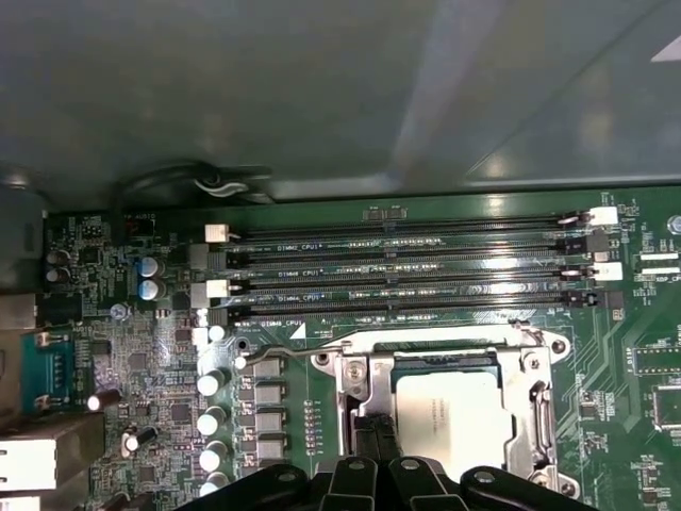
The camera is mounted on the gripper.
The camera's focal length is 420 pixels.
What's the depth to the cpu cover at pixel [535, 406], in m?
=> 0.160 m
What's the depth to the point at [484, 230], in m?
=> 0.168 m
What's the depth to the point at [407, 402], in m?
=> 0.159 m
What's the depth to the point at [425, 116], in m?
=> 0.099 m
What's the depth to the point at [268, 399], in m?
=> 0.161 m
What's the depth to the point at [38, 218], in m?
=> 0.137 m
